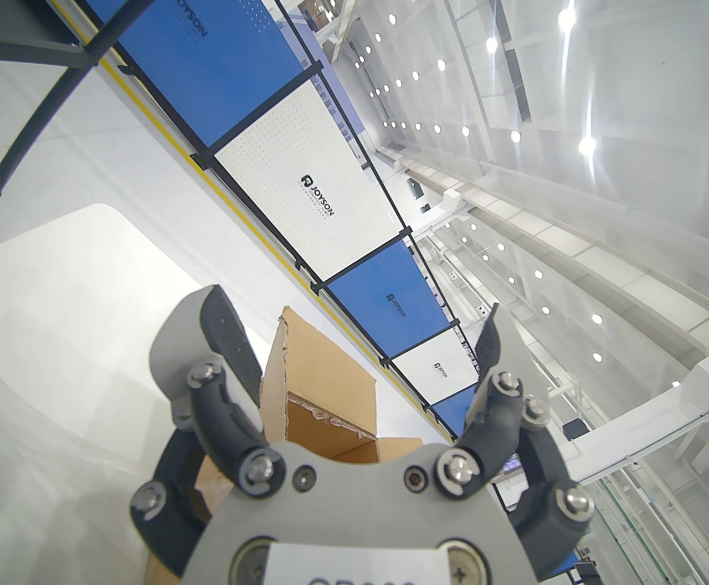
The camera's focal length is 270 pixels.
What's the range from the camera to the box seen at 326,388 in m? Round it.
0.4
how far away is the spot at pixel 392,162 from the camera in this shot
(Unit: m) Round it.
7.4
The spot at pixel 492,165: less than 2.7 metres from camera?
No.
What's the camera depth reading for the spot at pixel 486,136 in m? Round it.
6.0
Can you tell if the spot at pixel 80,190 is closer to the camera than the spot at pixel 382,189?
Yes.
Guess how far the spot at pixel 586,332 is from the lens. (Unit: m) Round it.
6.0
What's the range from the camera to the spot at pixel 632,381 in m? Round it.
5.3
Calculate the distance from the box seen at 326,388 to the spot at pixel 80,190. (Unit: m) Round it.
1.4
